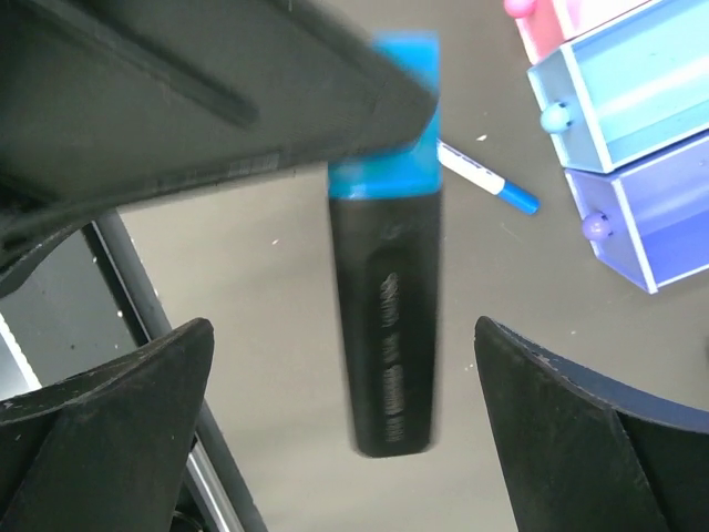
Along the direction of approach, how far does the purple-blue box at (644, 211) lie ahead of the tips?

Moving straight along its axis, the tool tip reaches the level of the purple-blue box at (644, 211) after 150 mm.

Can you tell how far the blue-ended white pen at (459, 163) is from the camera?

The distance between the lens and the blue-ended white pen at (459, 163) is 314 mm.

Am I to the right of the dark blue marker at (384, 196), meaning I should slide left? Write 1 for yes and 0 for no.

0

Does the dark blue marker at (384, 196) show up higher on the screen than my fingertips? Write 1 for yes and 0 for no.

1.

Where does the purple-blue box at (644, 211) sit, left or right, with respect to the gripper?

In the photo, the purple-blue box at (644, 211) is found to the right of the gripper.

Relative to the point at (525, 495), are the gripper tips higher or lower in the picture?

The gripper tips are higher in the picture.

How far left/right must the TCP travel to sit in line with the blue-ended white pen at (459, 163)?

Measured left/right from the fingertips, the blue-ended white pen at (459, 163) sits 80 mm to the right.

